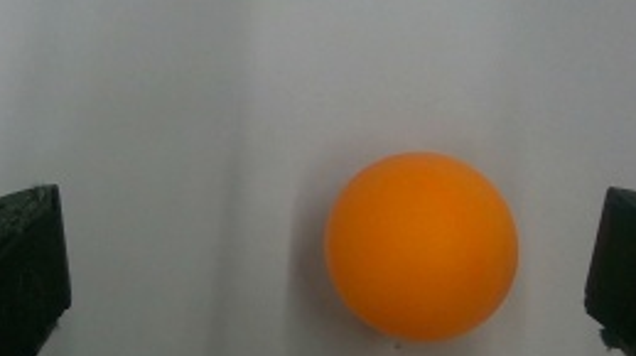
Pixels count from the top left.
- Exceeds 7 cm in width: the ball? (yes/no)
- no
- Please report the distance between the lens and the ball. Tell me briefly.
- Roughly 10.4 cm.
